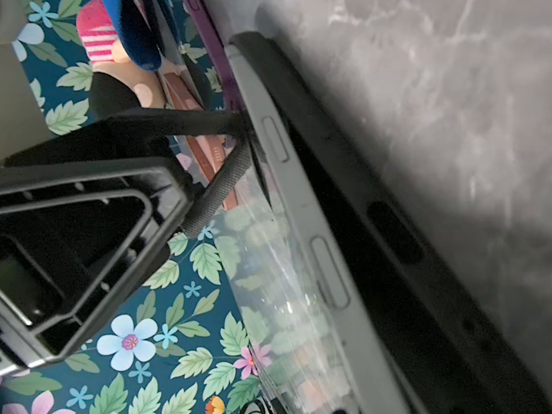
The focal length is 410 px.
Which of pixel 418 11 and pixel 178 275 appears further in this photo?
pixel 178 275

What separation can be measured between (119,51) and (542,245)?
662 mm

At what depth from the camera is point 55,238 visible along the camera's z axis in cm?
17.5

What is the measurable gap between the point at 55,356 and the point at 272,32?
12.9cm

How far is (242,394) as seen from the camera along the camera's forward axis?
2.868 ft

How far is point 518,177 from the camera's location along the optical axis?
5.7 centimetres

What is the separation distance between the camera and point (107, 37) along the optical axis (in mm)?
629

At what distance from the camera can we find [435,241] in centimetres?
8.6

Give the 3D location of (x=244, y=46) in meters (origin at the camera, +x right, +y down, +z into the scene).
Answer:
(-0.009, -0.051, 0.145)

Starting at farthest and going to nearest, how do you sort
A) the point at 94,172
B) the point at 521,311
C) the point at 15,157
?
the point at 15,157
the point at 94,172
the point at 521,311

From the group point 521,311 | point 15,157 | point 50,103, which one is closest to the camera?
point 521,311

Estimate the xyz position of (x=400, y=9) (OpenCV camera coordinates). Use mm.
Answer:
(23, -35, 73)

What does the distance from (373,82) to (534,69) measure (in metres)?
0.045

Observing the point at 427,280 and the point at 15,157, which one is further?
the point at 15,157

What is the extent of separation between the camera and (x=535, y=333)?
0.064m

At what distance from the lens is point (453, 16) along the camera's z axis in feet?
0.197

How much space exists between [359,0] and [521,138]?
1.90 inches

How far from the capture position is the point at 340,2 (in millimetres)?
94

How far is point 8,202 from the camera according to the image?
163 millimetres

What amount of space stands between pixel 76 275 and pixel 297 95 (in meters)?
0.103

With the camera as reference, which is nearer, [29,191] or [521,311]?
[521,311]

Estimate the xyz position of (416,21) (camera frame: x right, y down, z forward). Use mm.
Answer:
(25, -31, 69)

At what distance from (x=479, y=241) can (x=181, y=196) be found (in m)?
0.121
